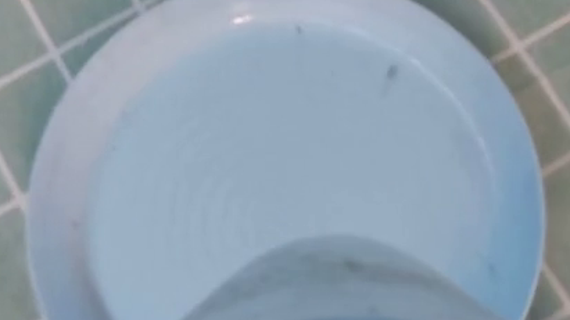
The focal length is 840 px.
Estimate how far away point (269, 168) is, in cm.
33.5
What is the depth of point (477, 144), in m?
0.331
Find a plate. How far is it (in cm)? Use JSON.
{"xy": [272, 110], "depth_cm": 33.9}
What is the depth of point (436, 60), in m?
0.337
